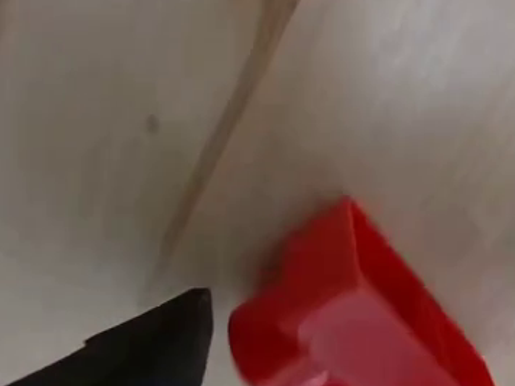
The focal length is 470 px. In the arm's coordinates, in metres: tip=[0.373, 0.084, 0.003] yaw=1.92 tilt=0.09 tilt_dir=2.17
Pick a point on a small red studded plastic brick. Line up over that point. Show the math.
Small red studded plastic brick: pixel (362, 353)
Where the gripper would land: (366, 304)
Gap right in the image ≈ -0.006 m
Gap up in the image ≈ 0.005 m, ignoring height (the point only appears below the landing spot because of the viewpoint)
Image right, in the arm's axes = (cos(yaw), sin(yaw)) = (cos(1.92), sin(1.92)) = (-0.342, 0.940)
Image up, in the arm's axes = (-sin(yaw), cos(yaw)) = (-0.940, -0.342)
Move = gap right * image right + gap up * image up = -0.006 * (-0.342, 0.940) + 0.005 * (-0.940, -0.342) = (-0.003, -0.007) m
Target = tip + move = (0.373, 0.084) + (-0.003, -0.007) = (0.370, 0.077) m
Distance to move = sqrt((-0.003)^2 + (-0.007)^2) = 0.008 m
Already lined up (within 0.02 m)? 0.008 < 0.02, so yes
